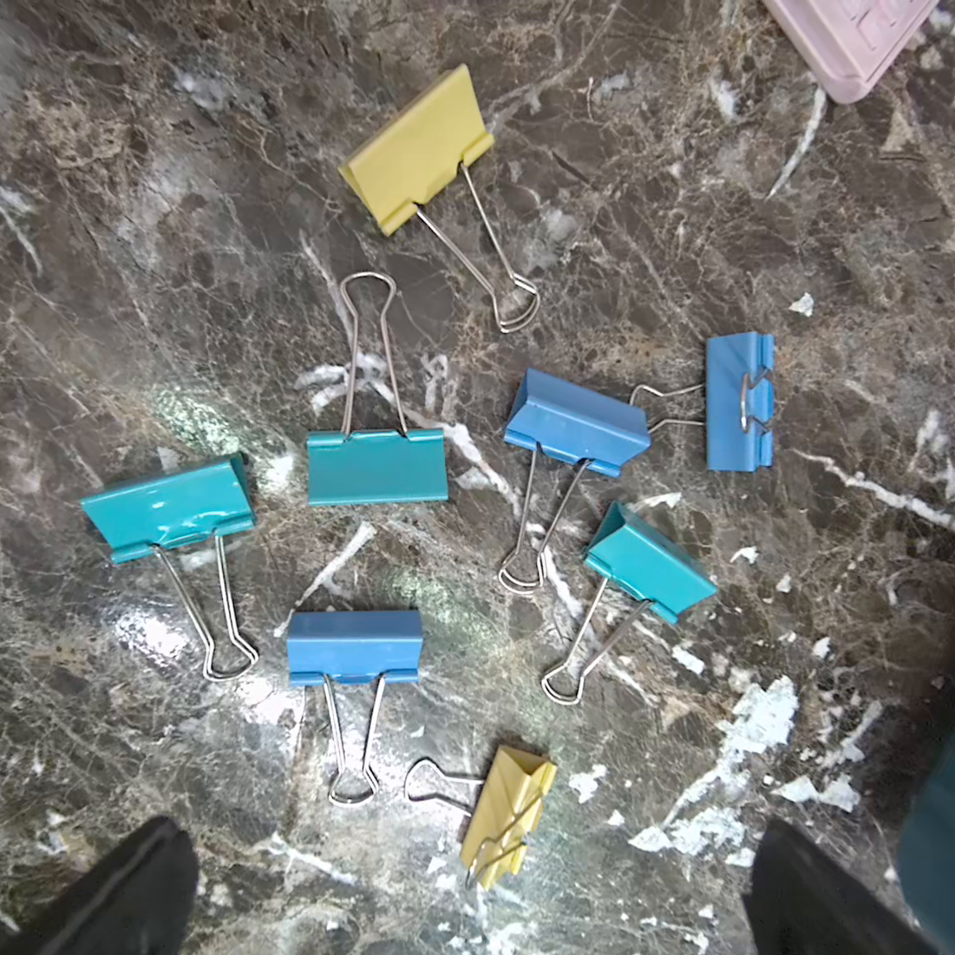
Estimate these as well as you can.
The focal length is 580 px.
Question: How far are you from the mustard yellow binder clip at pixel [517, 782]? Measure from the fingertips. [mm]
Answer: 153

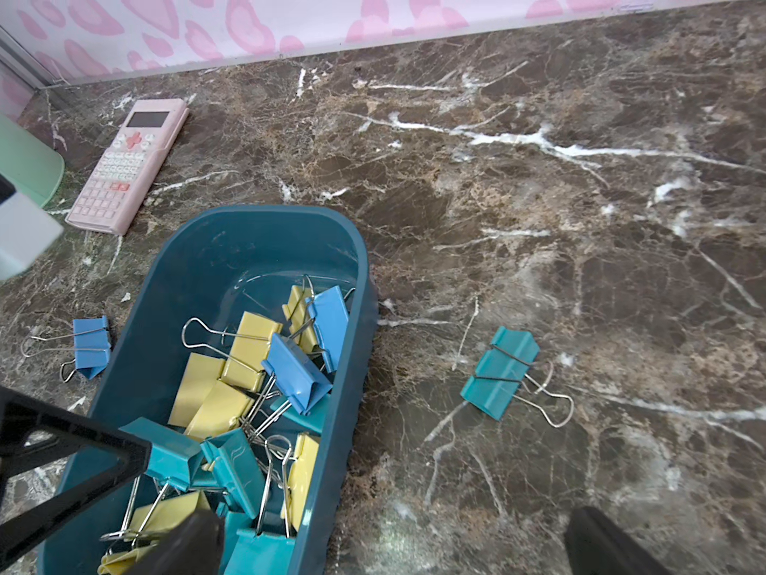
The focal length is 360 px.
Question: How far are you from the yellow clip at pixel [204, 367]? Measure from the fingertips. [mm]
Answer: 226

